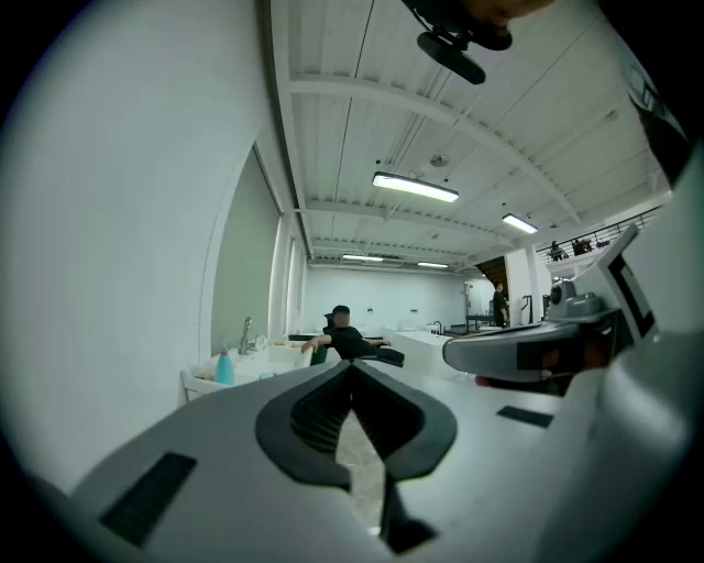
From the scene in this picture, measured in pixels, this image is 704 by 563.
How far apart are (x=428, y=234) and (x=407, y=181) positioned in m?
2.46

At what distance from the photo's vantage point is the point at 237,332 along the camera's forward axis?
1.26 metres

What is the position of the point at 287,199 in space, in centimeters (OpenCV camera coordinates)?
(-91.3, -115.9, 217.0)

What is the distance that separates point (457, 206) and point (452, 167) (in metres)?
1.02

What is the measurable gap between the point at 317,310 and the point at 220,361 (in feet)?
13.67

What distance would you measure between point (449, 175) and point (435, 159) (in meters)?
0.79

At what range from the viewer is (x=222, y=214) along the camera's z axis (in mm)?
750

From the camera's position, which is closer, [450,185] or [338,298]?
[450,185]

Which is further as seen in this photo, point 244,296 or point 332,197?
point 332,197

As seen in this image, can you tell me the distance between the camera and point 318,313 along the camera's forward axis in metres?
4.65

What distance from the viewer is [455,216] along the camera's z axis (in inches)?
113.36

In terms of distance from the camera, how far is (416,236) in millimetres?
3975

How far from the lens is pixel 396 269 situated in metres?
4.83

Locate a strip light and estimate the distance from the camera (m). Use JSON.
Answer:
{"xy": [415, 188], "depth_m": 1.805}

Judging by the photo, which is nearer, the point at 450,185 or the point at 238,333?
the point at 238,333

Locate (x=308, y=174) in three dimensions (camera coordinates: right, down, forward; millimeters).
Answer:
(-590, -1470, 2042)

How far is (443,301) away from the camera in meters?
4.97

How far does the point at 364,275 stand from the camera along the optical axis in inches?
191.89
